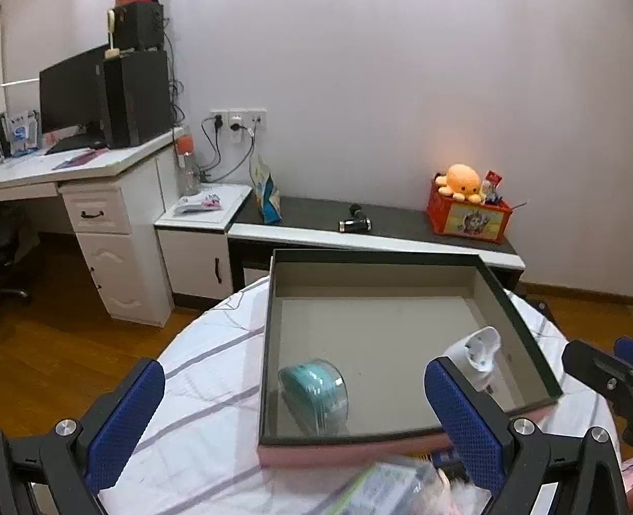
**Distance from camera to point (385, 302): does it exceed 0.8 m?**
no

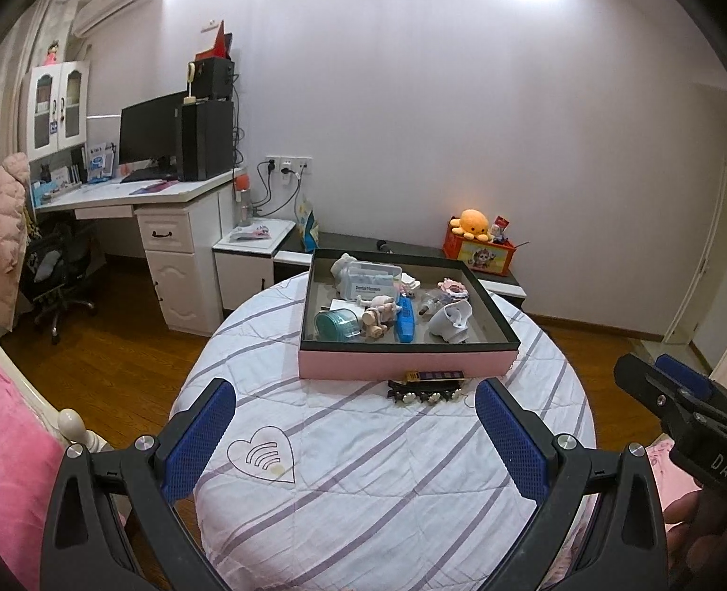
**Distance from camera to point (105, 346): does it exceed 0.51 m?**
yes

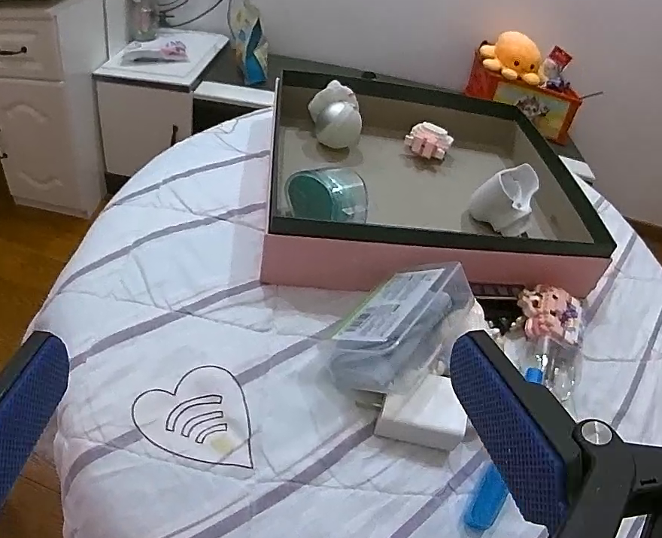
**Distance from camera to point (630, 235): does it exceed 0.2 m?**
yes

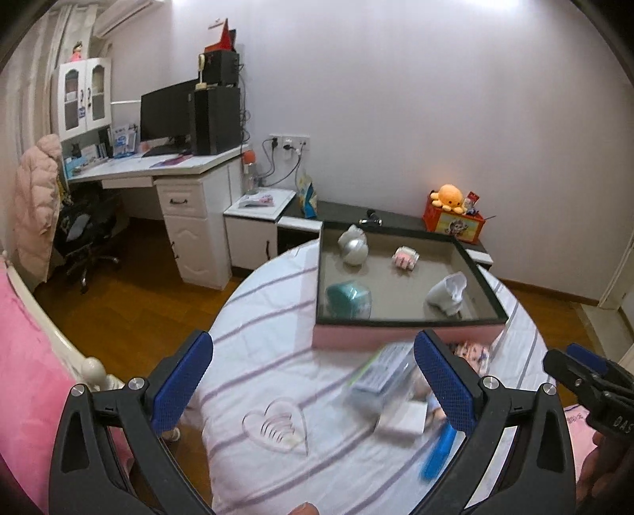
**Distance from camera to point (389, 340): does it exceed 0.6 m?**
no

